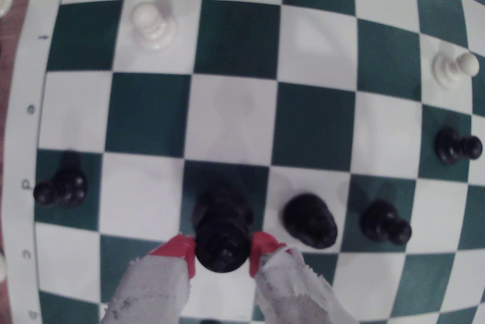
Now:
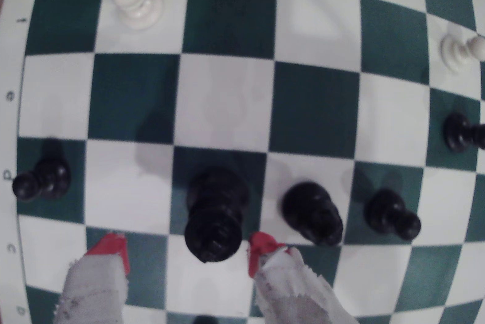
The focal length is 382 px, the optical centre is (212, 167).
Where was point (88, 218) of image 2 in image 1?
[102, 226]
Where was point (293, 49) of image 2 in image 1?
[295, 70]
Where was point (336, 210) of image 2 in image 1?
[332, 216]
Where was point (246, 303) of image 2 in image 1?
[249, 307]
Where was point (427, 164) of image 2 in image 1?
[419, 176]
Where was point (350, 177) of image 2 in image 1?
[346, 189]
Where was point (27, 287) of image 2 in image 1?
[40, 292]
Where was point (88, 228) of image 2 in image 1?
[102, 236]
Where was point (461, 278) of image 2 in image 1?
[455, 285]
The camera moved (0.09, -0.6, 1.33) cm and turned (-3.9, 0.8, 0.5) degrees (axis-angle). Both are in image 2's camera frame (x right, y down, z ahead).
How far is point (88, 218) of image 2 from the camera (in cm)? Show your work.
Match in image 1: (102, 226)
Lens distortion: too large to triangulate
Depth: about 15.4 cm
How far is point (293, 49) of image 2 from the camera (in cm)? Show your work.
Match in image 1: (295, 70)
Lens distortion: too large to triangulate
Depth: about 14.3 cm
